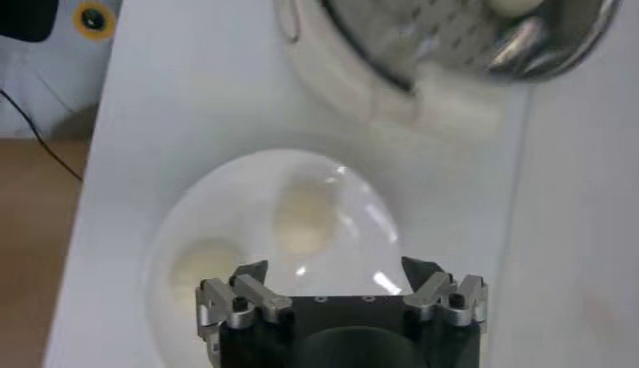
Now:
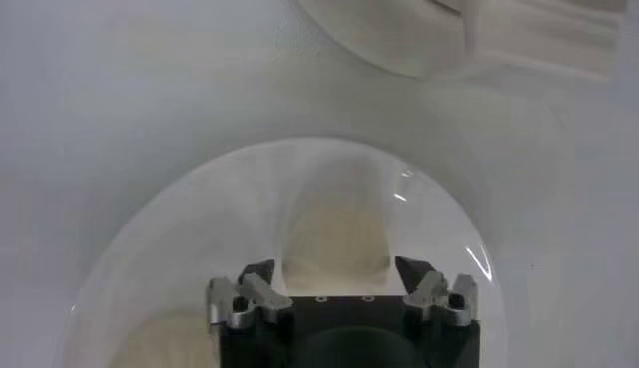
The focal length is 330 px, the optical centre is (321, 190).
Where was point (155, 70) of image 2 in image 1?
[209, 100]
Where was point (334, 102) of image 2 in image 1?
[312, 128]
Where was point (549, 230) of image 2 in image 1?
[440, 221]
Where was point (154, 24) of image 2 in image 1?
[211, 73]
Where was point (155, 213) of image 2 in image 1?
[205, 183]
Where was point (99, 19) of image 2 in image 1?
[180, 68]
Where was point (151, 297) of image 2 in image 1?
[196, 231]
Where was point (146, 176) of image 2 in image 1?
[198, 162]
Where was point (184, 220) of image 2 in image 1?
[220, 189]
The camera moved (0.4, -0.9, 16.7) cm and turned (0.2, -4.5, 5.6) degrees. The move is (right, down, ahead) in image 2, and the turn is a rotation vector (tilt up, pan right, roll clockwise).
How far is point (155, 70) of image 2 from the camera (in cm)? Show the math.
Same point in image 1: (209, 100)
Lens distortion: small
Without the rotation = (209, 100) rotated by (-0.2, 4.5, -5.6) degrees = (229, 113)
Disparity in x = 229 - 155 = 74 px
Pixels from centre = 229 - 321 = -92 px
Depth = (focal length * move right - pixels from centre * move ahead) / disparity = (330 * 0.4 - (-92) * 16.7) / 74 = (132 - (-1536.4)) / 74 = 1668.4 / 74 = 22.5 cm
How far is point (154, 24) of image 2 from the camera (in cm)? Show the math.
Same point in image 1: (211, 73)
Lens distortion: small
Without the rotation = (211, 73) rotated by (-0.2, 4.5, -5.6) degrees = (229, 87)
Disparity in x = 229 - 154 = 75 px
Pixels from centre = 229 - 321 = -92 px
Depth = (focal length * move right - pixels from centre * move ahead) / disparity = (330 * 0.4 - (-92) * 16.7) / 75 = (132 - (-1536.4)) / 75 = 1668.4 / 75 = 22.2 cm
